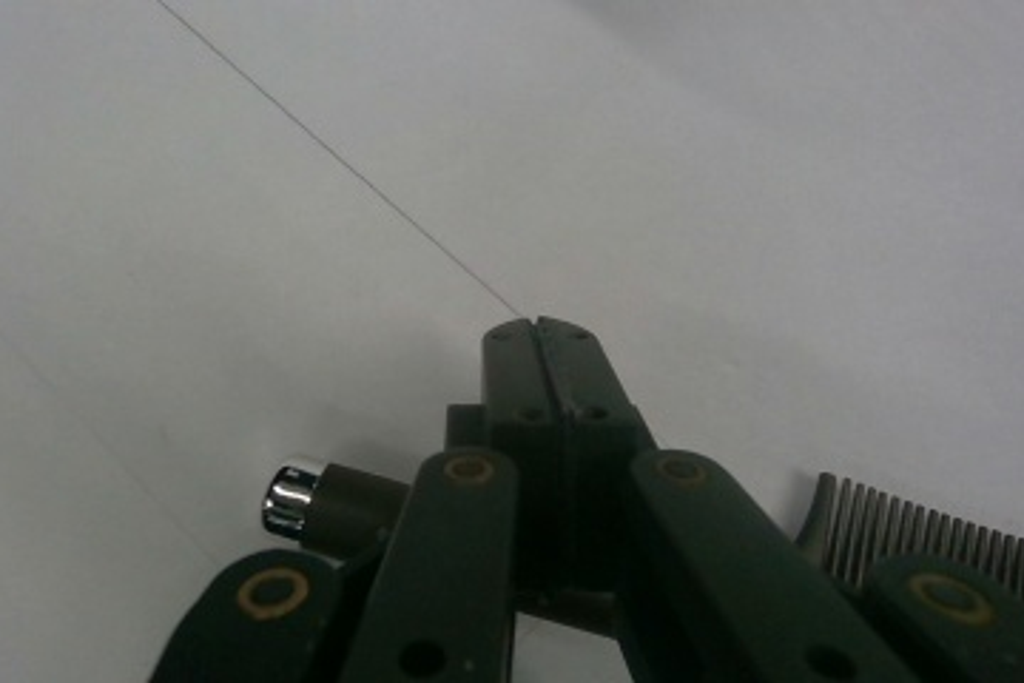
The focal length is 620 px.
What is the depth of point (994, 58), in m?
0.145
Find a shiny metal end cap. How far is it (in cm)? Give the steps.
Location: (294, 482)
Edge pixels: (277, 534), (301, 461)
Size in pixels = sqrt((301 - 277)^2 + (534 - 461)^2) = 77 px
True size ≈ 1.6 cm
Distance from the camera = focal length * true size / size in pixels = 620 * 1.6 / 77 = 12.9 cm
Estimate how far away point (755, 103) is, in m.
0.149
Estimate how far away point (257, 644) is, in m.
0.049
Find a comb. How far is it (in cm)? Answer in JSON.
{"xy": [866, 527], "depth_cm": 13.2}
